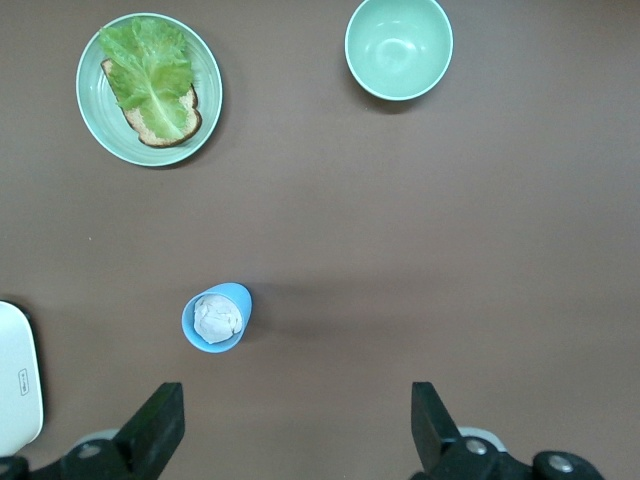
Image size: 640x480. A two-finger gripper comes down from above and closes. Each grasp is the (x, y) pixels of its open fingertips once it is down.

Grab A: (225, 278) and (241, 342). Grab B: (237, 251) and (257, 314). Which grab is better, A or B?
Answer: A

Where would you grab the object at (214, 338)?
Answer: [[197, 289], [248, 332]]

